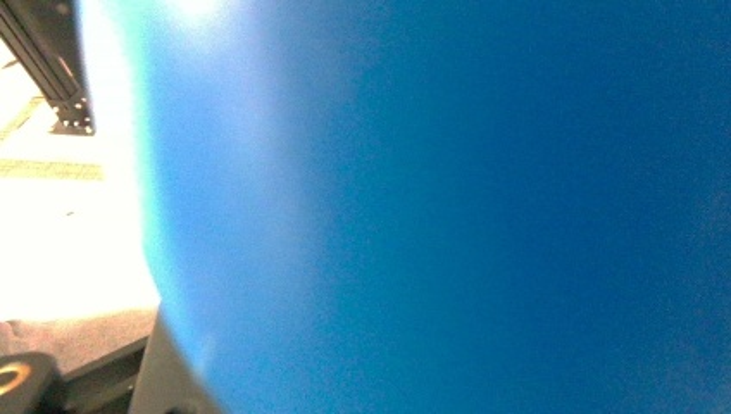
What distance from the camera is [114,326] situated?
0.360 m

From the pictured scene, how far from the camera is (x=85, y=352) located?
33.2 centimetres

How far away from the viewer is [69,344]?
0.340m

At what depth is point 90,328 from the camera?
0.357 m

